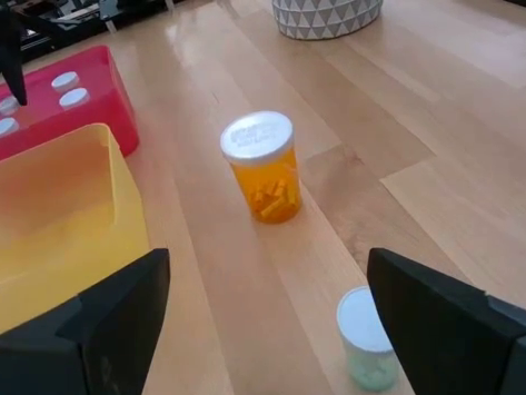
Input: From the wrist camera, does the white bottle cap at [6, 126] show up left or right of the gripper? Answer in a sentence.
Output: From the hand's current position, the white bottle cap at [6, 126] is to the left.
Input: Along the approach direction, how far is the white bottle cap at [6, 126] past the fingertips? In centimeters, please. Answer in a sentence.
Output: In the gripper's forward direction, the gap from the tips to the white bottle cap at [6, 126] measures 22.5 centimeters.
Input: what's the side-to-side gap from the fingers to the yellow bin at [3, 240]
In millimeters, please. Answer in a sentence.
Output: The lateral move that lines the hand up with the yellow bin at [3, 240] is 216 millimeters to the left.
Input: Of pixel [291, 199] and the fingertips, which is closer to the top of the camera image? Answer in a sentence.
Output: Pixel [291, 199] is closer to the top edge than the fingertips.
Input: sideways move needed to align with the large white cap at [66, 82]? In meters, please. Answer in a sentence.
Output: Seen from the wrist camera, the large white cap at [66, 82] is offset from the fingertips by 0.182 meters to the left.
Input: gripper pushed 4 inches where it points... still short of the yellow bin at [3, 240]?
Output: Yes.
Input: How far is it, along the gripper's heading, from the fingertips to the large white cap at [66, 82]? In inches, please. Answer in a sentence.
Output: The large white cap at [66, 82] lies ahead of the gripper tips, along the gripper axis, by 10.6 inches.
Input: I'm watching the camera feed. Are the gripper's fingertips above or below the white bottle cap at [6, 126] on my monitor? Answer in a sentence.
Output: In the photo, the gripper's fingertips are below the white bottle cap at [6, 126].
